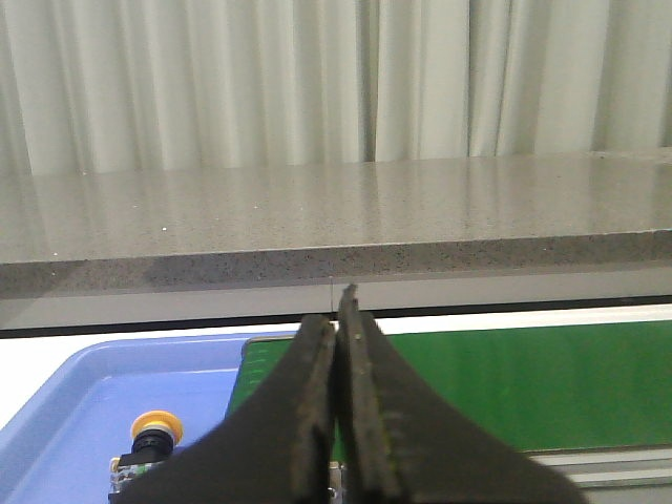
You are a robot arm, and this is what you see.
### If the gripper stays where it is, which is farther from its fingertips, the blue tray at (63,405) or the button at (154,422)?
the blue tray

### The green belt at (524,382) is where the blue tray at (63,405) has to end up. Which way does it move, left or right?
right

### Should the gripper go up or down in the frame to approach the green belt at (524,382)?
down

